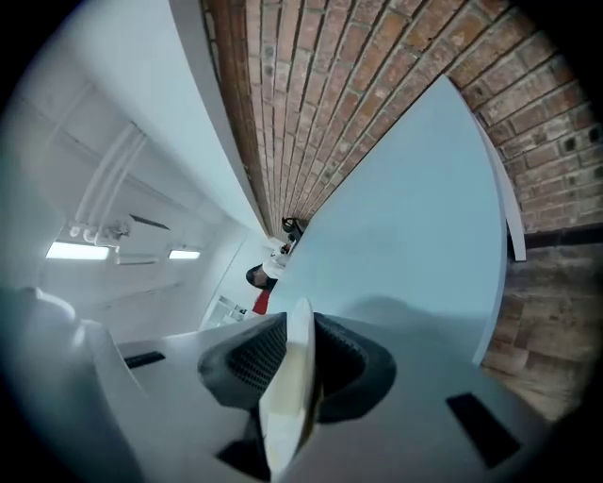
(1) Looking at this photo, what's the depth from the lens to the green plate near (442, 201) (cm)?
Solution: Can't see any green plate
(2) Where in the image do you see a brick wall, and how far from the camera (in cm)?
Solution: (311, 114), 42.8cm
